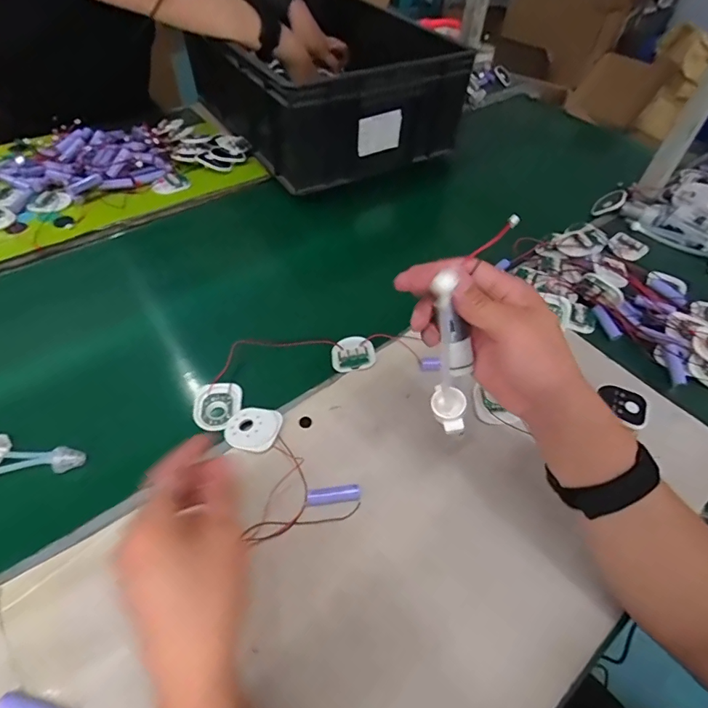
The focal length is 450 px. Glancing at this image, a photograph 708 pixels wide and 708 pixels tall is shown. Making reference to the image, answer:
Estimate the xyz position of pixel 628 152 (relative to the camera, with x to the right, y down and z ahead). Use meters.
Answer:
(0.651, -0.479, 1.067)

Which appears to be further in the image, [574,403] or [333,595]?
[333,595]

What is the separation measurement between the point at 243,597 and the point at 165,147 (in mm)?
799

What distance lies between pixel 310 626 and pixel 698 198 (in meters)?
0.82

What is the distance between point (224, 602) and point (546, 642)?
0.26 metres

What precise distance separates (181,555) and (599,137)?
1234 millimetres

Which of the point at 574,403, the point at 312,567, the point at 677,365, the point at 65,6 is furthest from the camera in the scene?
the point at 65,6

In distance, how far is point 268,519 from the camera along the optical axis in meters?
0.41

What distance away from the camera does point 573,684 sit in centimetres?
34.1

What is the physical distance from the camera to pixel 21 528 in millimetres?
520

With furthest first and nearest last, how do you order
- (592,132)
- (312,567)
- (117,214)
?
(592,132)
(117,214)
(312,567)

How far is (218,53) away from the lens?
75.6cm

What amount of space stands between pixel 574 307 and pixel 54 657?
0.65m

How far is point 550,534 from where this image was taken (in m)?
0.41

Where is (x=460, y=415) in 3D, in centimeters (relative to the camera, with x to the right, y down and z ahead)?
(8.3, 4.8, 34.9)

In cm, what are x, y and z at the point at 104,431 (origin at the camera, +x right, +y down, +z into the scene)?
(-34.3, 10.6, 61.7)

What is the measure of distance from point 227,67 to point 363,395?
640 millimetres

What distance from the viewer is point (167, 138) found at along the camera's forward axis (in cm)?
81.7

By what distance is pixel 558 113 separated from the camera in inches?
43.68

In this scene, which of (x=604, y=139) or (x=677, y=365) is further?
(x=604, y=139)

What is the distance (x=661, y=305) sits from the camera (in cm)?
59.4

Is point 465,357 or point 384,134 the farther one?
point 384,134

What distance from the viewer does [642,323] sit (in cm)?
56.7
